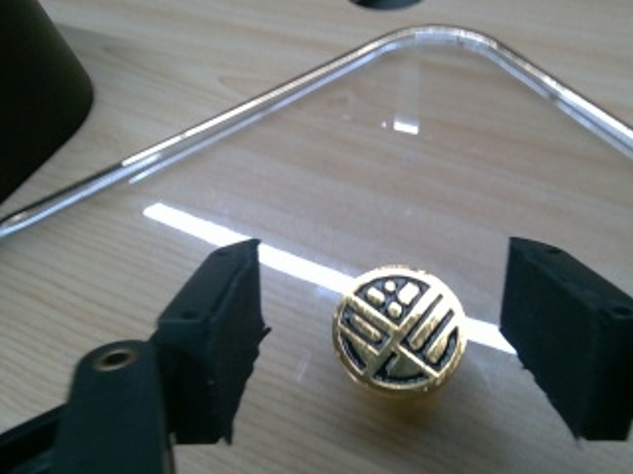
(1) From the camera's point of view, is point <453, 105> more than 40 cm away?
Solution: no
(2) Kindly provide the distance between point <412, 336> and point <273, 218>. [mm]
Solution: about 86 mm
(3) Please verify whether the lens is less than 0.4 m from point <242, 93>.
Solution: yes
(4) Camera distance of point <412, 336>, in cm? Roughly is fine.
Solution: about 9 cm
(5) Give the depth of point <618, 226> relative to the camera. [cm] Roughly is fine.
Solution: about 14 cm
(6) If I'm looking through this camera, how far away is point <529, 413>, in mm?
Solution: about 116 mm
